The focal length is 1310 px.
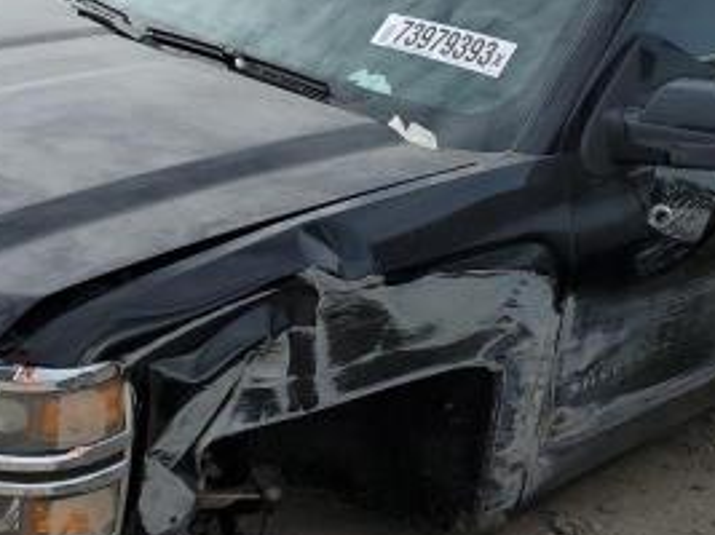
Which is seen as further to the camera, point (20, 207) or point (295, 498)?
point (295, 498)

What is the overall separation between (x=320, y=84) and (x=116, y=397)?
1.18m

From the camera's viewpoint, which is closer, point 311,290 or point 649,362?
point 311,290

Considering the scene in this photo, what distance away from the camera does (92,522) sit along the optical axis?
206cm

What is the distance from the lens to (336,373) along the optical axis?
2365 millimetres

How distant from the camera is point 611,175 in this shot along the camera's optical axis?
290cm

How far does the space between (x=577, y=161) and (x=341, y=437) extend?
79cm

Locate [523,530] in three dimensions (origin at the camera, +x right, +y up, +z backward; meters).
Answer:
(0.43, -0.69, -3.50)

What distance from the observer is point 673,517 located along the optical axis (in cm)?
376

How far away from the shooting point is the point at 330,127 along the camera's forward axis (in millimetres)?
2709

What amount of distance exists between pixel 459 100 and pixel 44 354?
1.27 meters

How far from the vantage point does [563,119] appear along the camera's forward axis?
2818 millimetres

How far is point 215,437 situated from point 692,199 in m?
1.46

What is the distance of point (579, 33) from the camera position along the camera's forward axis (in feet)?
9.60

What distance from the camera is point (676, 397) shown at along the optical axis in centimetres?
343

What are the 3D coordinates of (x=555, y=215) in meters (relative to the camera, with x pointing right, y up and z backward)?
(0.41, 0.11, -2.78)

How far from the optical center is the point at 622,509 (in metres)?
3.74

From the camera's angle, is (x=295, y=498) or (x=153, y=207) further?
(x=295, y=498)

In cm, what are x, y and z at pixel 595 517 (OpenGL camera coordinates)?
(65, -68, -366)

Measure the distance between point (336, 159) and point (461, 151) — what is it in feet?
1.04

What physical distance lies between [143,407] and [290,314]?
1.05ft
